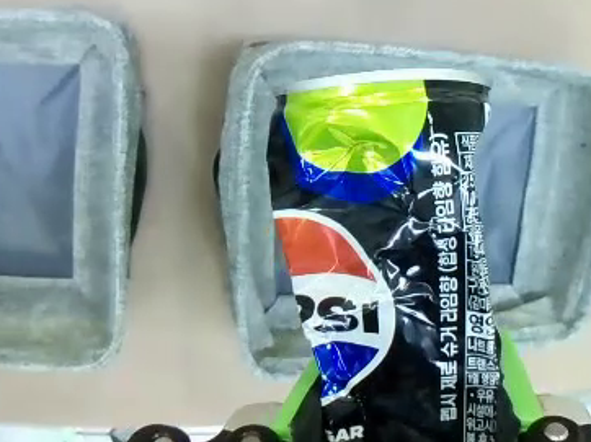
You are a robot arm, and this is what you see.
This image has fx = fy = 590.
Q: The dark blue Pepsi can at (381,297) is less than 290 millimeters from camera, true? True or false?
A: True.
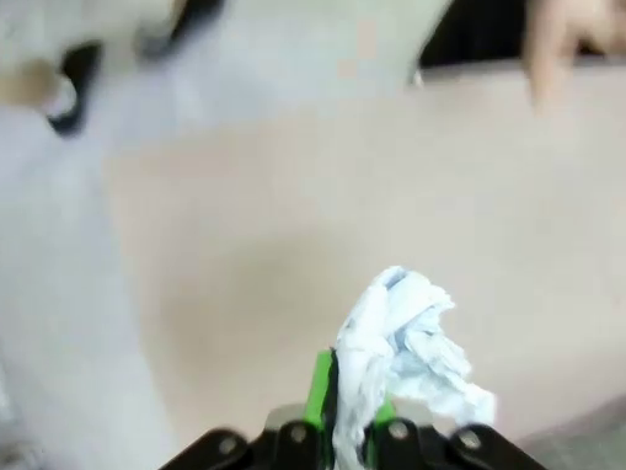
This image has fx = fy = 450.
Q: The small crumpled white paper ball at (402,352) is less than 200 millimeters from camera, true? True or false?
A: True.
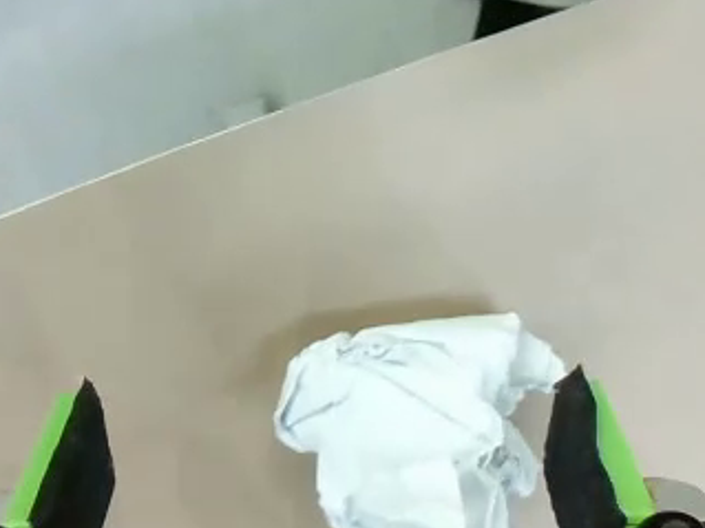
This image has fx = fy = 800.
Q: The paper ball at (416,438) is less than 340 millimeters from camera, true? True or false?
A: True.
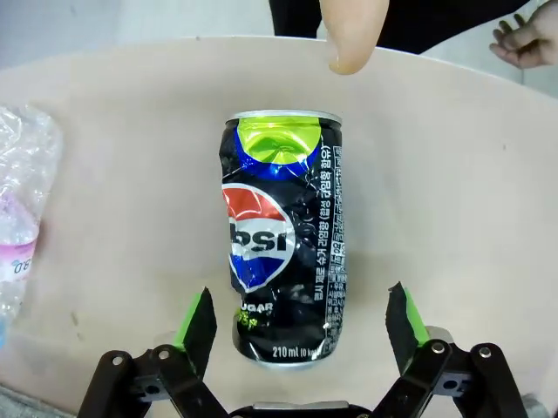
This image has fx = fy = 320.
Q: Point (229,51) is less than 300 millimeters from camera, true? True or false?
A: True.
